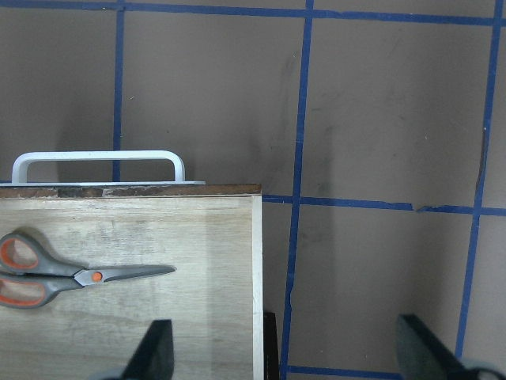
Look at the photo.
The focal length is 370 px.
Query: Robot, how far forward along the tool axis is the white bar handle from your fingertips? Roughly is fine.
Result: 21 centimetres
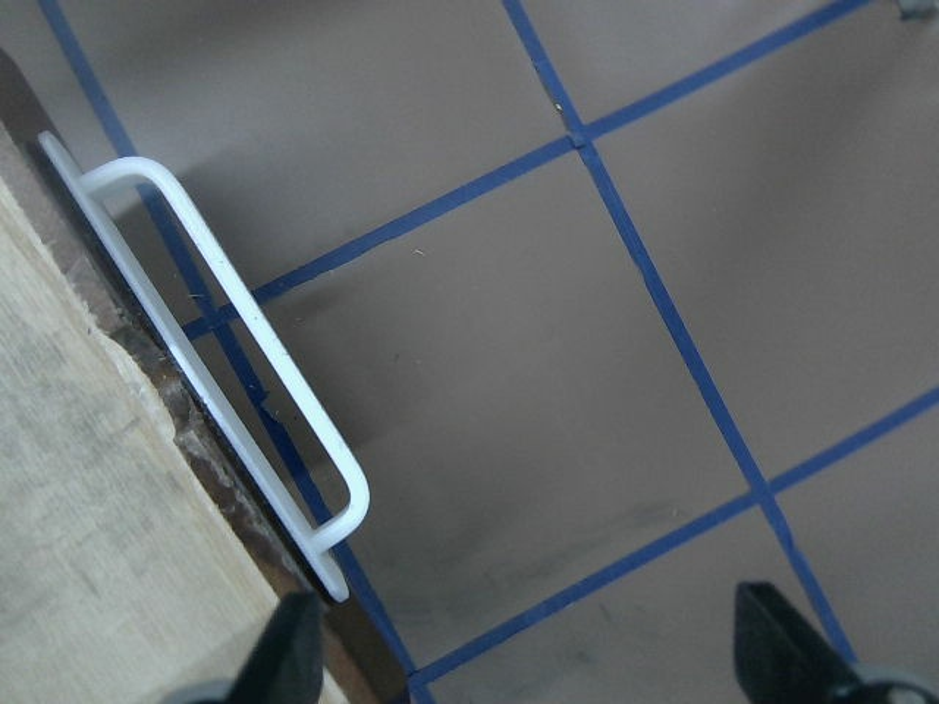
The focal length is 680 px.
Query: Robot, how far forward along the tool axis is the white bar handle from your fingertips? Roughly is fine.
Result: 10 centimetres
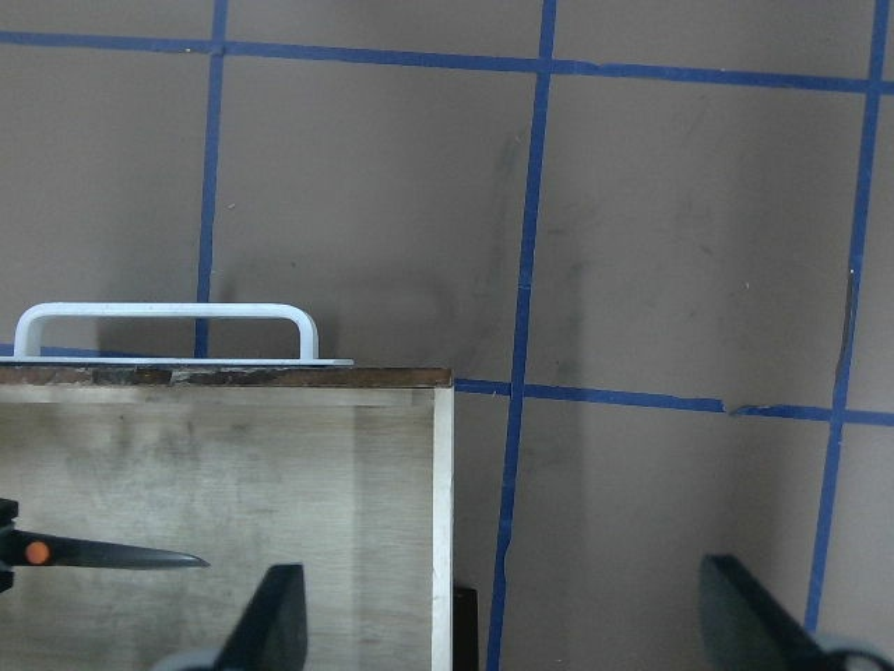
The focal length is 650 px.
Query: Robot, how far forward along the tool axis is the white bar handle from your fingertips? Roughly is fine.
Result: 21 centimetres
